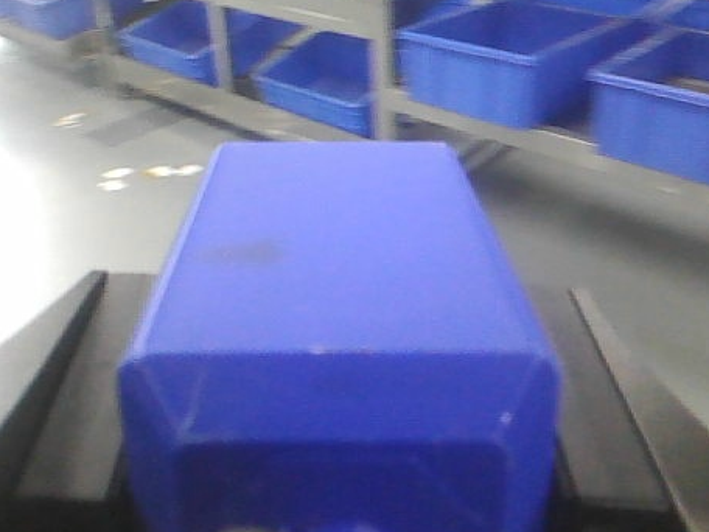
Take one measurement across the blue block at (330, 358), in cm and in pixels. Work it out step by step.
Physical size ≈ 4.1 cm
Edges: (125, 358), (554, 358)
Size in the image = 554 − 125 = 429 px
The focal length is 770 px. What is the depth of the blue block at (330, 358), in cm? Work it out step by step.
Depth = focal length × physical size ÷ size in the image = 770 × 4.1 ÷ 429 = 7.4 cm
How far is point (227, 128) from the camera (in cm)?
265.0
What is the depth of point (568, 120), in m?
1.691
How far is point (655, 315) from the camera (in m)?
1.686
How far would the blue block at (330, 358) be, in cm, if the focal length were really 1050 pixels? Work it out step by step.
Depth = focal length × physical size ÷ size in the image = 1050 × 4.1 ÷ 429 = 10.0 cm
